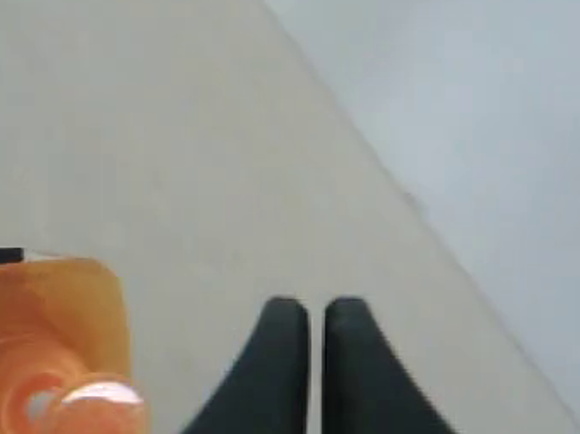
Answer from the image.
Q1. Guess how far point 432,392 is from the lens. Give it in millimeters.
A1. Around 579 mm

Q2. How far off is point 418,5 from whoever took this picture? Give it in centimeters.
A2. Around 55.4 cm

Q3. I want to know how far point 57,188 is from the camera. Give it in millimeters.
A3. Around 538 mm

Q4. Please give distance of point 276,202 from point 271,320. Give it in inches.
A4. Around 19.3 in

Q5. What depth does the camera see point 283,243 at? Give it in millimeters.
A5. Around 587 mm

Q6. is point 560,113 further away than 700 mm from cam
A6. No

